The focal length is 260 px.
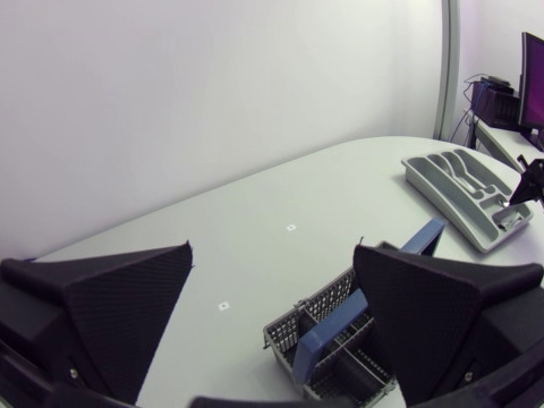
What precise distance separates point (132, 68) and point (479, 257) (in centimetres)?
88.9

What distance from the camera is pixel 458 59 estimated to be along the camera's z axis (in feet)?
2.121

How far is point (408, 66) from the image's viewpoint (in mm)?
902

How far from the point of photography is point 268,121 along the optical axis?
2.391 ft

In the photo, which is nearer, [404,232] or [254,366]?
[254,366]

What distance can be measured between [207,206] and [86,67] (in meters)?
0.477

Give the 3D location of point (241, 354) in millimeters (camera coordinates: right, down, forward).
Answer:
(-46, 237, 353)

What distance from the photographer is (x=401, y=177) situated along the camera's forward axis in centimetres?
67.9

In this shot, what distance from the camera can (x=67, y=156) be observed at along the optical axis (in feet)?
1.588

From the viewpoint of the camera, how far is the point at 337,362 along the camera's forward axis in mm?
263

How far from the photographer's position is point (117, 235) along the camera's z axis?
602 mm

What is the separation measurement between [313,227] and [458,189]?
395 millimetres

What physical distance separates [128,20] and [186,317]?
638mm

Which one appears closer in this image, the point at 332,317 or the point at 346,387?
the point at 332,317

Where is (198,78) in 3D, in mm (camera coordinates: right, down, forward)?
(-184, -310, 569)

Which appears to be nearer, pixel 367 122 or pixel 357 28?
pixel 357 28

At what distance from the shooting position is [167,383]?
12.10 inches
